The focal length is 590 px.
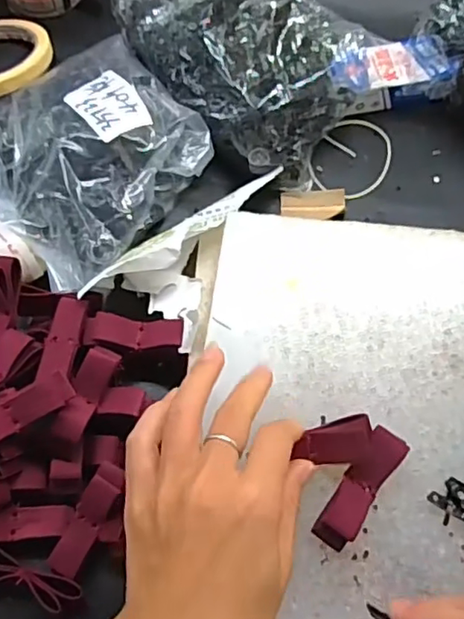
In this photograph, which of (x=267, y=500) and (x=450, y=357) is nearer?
(x=267, y=500)

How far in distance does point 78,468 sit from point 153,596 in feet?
0.361

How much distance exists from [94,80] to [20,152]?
70 millimetres

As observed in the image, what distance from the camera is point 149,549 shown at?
0.239 m

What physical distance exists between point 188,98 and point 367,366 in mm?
219

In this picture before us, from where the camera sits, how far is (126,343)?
1.155 ft

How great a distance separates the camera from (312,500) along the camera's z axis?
29.8 centimetres

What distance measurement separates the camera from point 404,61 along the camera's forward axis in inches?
17.48

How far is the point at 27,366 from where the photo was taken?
0.333 m

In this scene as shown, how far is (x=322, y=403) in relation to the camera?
0.319 meters

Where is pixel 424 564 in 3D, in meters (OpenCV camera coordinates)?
(0.096, 0.128, 0.288)

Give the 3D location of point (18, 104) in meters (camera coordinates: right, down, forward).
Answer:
(-0.150, -0.142, 0.418)

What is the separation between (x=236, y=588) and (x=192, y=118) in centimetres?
29.5

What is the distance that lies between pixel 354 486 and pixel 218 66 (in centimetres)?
27.3

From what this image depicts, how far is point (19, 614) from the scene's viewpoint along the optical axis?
0.316 metres

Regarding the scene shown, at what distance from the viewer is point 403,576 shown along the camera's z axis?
0.286m

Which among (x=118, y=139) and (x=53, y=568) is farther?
(x=118, y=139)

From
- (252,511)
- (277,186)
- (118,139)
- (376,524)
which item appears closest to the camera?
(252,511)

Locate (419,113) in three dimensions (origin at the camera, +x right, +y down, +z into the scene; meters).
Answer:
(0.142, -0.148, 0.461)

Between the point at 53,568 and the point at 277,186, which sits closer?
the point at 53,568

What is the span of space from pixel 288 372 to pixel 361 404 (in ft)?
0.141

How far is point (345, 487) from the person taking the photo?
29.3cm

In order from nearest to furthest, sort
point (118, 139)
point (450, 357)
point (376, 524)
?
point (376, 524) < point (450, 357) < point (118, 139)
